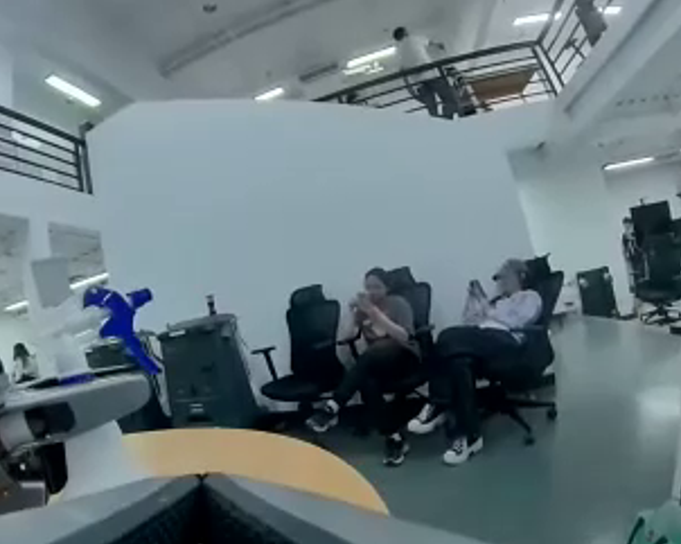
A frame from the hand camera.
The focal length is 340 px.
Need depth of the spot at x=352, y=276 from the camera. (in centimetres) Close to 245.2 centimetres.
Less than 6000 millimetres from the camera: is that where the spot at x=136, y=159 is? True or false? True
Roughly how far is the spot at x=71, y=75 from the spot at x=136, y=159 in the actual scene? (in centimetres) That's roughly 249.5 centimetres.
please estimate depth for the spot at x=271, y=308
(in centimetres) 243.7 centimetres or so.
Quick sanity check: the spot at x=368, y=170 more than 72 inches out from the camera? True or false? True
